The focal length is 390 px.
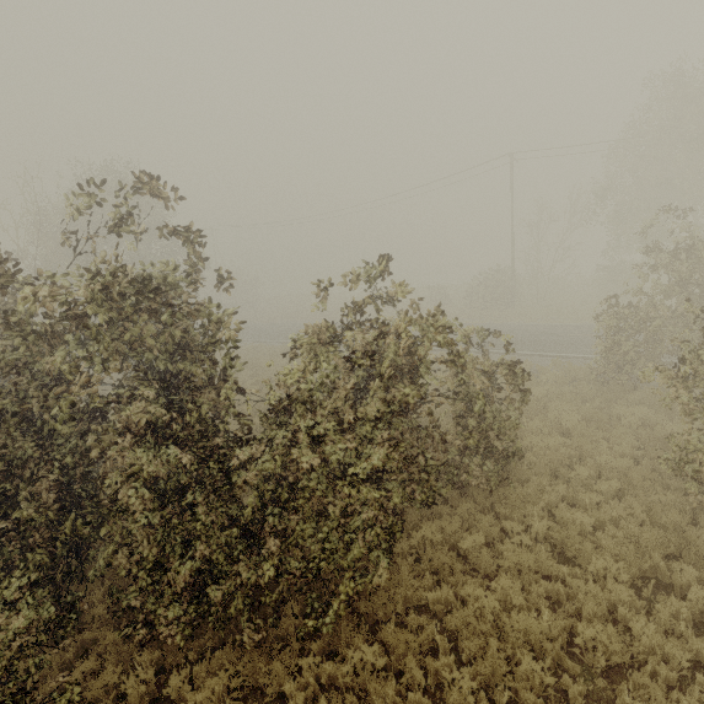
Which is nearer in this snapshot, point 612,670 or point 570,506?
point 612,670

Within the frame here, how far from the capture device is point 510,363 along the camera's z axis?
8.84m

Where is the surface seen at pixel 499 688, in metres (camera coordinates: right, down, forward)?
(1.98, 4.52, 5.26)

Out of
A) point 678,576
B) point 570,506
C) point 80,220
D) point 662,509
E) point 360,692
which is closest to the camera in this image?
point 360,692

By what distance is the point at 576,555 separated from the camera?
7328 mm

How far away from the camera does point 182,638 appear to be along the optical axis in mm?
5888

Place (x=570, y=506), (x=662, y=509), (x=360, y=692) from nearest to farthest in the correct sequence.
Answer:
(x=360, y=692) < (x=662, y=509) < (x=570, y=506)

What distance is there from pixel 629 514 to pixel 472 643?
5042 millimetres

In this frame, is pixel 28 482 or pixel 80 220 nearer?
pixel 28 482

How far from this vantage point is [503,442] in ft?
28.8

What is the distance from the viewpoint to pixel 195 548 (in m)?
6.34

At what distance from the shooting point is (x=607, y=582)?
6480 mm

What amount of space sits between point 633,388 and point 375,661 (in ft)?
42.2

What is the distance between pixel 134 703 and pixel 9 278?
6533mm

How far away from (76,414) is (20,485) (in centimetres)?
144

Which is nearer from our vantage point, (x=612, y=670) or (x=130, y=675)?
(x=612, y=670)

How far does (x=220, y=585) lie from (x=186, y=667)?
1.49 metres

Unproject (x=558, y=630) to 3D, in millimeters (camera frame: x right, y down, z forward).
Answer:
(3179, 4293, 6009)

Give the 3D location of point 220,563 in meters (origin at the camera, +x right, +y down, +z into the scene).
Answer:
(-2.08, 3.35, 6.28)

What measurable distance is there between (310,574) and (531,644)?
11.8 feet

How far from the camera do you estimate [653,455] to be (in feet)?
31.6

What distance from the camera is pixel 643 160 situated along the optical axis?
24388mm
